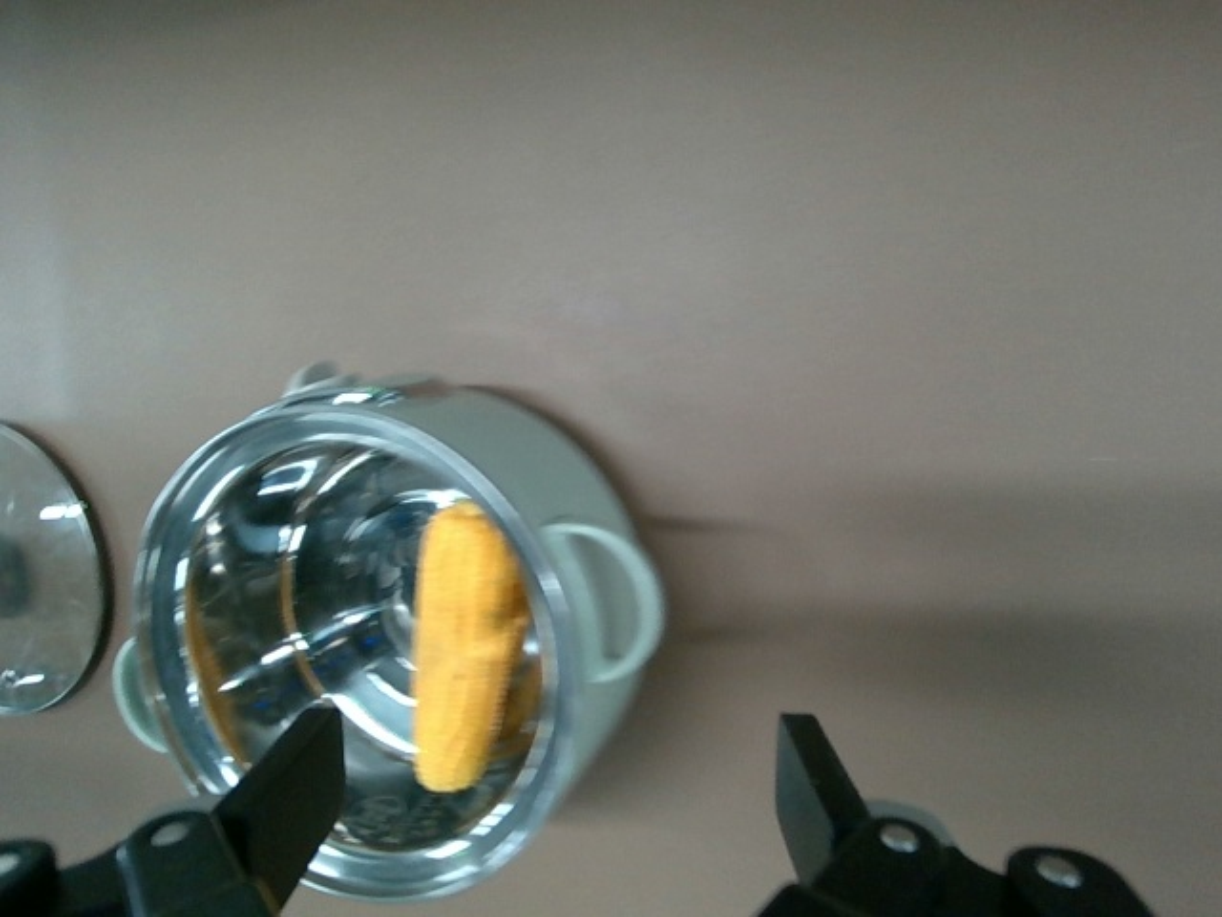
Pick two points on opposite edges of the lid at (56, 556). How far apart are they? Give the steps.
Actual size ≈ 18.7 cm
Edges: (56, 463), (56, 702)
Apparent size = 702 - 463 = 239 px
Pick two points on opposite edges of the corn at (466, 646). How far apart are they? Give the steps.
Actual size ≈ 5.1 cm
Edges: (413, 644), (520, 649)
Apparent size = sqrt((520 - 413)^2 + (649 - 644)^2) = 107 px
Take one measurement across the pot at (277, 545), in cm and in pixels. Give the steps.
Actual size ≈ 23.2 cm
Edges: (192, 457), (578, 778)
Apparent size = sqrt((578 - 192)^2 + (778 - 457)^2) = 502 px
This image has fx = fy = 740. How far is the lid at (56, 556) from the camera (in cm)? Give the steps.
Distance from the camera = focal length * actual size / apparent size = 740 * 18.7 / 239 = 57.9 cm
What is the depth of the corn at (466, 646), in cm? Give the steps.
Distance from the camera = focal length * actual size / apparent size = 740 * 5.1 / 107 = 35.3 cm
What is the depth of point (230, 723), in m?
0.384
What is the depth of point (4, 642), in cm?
57.2
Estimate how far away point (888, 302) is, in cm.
38.0
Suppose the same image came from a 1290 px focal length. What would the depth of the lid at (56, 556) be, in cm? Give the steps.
Distance from the camera = focal length * actual size / apparent size = 1290 * 18.7 / 239 = 100.9 cm
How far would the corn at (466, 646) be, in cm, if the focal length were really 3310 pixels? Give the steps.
Distance from the camera = focal length * actual size / apparent size = 3310 * 5.1 / 107 = 157.8 cm
